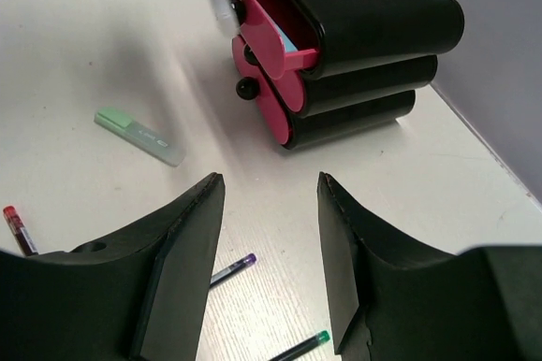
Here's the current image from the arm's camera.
how much further does the gripper need to advance to be level with the red pen
Answer in centimeters. Leave out the unit. 7.8
L/R offset to the red pen from the tips? Answer in centimeters. Leave out the unit. Positive means left. 25.6
Is it a move to the right to line the TCP up with the black knob at 246,89? Nope.
Check whether the green marker at 111,118 sits less than 10 centimeters away from the jaw tips. Nope.
